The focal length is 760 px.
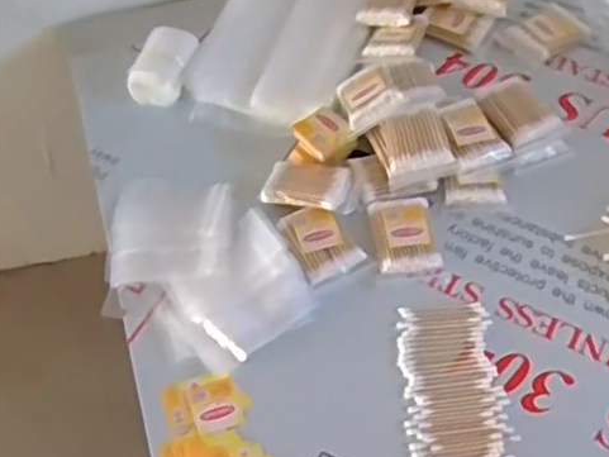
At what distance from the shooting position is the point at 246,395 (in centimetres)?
61.6

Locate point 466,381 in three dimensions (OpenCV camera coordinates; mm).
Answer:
(133, 127, 626)

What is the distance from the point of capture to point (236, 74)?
803mm

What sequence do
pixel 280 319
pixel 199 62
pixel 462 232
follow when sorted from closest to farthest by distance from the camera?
1. pixel 280 319
2. pixel 462 232
3. pixel 199 62

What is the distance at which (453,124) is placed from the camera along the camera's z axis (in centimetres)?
75.2

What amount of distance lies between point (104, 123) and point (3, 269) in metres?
0.488

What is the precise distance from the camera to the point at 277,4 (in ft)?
2.813

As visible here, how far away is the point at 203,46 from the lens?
2.638 ft

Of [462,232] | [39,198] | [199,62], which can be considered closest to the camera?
[462,232]

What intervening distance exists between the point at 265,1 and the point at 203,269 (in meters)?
0.342

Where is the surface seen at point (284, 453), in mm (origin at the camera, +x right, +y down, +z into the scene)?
(-16, 179, 592)

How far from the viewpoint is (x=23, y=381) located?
3.549 feet

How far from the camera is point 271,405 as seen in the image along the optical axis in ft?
2.010

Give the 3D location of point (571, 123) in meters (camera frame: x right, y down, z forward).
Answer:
(0.267, -0.104, 0.786)

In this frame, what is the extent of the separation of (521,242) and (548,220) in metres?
0.036

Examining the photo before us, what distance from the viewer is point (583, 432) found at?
23.87 inches

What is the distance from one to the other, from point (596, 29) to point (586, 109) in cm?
10.2

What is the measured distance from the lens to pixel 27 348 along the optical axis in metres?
1.099

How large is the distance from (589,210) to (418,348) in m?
0.218

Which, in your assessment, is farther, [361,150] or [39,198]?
[39,198]

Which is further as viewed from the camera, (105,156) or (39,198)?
(39,198)

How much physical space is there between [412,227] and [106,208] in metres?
0.287
